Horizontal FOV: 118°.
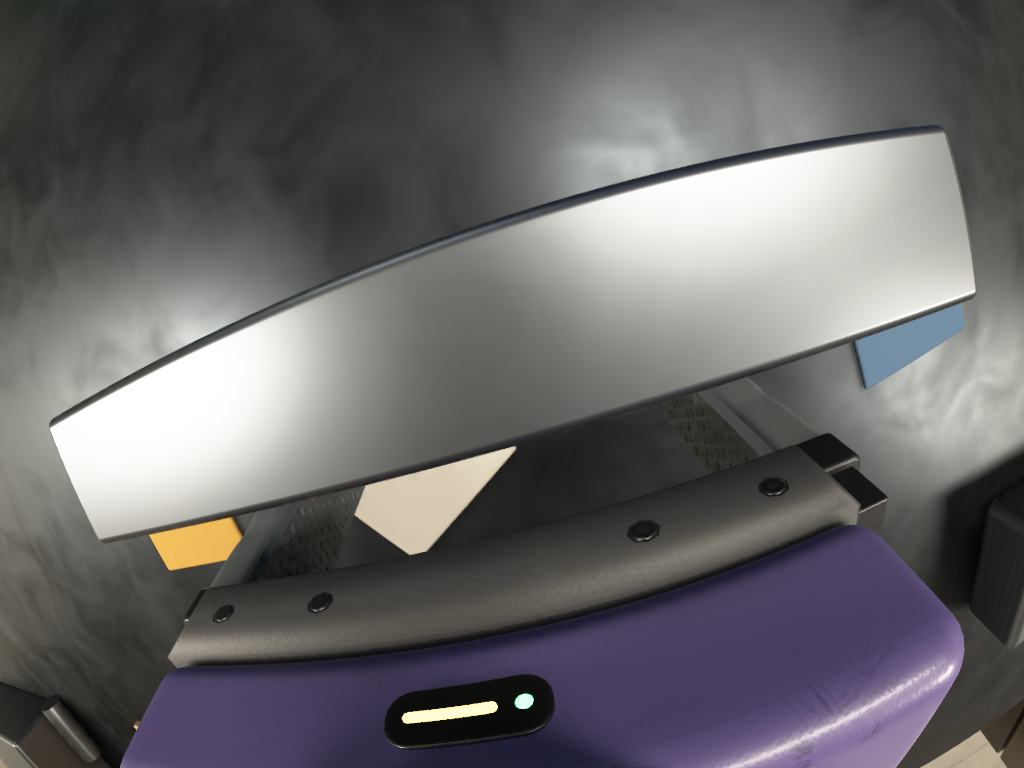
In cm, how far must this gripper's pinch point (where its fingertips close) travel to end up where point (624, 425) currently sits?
6.2

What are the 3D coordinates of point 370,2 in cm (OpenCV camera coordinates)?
(-6.4, -17.4, 17.4)

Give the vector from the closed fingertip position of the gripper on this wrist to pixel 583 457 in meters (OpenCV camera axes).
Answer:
(0.037, 0.025, 0.033)

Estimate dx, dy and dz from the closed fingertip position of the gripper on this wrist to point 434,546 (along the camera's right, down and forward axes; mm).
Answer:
(-33, 73, 49)

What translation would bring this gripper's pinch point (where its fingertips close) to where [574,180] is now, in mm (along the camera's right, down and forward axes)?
(31, -91, 5)

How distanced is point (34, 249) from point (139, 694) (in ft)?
1.273

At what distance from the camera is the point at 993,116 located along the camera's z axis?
0.518 ft

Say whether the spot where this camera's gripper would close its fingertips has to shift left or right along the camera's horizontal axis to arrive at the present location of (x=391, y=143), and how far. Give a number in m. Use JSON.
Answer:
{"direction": "left", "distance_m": 0.046}

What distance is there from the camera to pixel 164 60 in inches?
7.12

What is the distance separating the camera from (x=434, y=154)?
19.1cm

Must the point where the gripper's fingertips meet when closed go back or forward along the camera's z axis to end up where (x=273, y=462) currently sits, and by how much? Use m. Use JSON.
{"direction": "back", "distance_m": 0.116}

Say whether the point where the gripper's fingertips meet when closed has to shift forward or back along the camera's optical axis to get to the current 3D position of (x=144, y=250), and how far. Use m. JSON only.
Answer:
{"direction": "forward", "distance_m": 0.021}

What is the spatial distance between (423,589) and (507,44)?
8.11 inches

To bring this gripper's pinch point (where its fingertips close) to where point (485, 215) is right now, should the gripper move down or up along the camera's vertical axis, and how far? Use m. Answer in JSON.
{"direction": "up", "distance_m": 0.077}

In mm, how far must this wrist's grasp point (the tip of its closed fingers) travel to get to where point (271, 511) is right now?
91

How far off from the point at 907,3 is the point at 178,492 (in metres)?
0.361

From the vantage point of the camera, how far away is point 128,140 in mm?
192

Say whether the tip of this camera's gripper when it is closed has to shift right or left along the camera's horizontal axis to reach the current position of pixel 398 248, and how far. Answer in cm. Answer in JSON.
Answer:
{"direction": "left", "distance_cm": 4.3}

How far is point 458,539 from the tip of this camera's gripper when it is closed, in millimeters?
85

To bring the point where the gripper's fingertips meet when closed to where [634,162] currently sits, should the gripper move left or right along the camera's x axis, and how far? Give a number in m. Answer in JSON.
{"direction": "right", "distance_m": 0.056}
